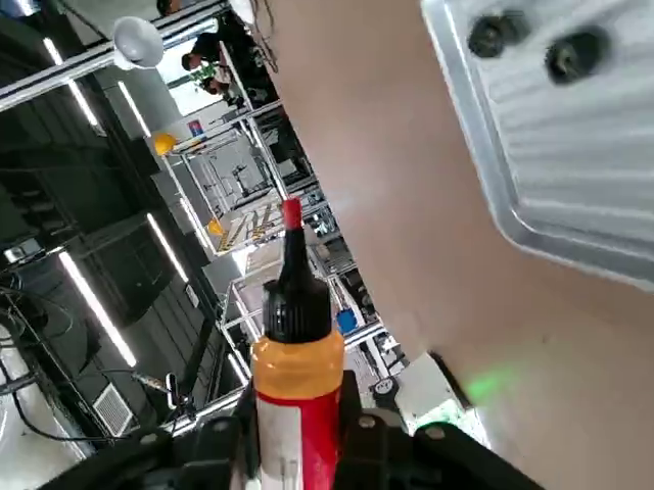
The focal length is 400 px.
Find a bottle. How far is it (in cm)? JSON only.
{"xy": [298, 354], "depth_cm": 11.5}
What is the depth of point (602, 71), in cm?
17.2
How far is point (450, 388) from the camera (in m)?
0.720
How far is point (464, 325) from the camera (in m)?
0.533
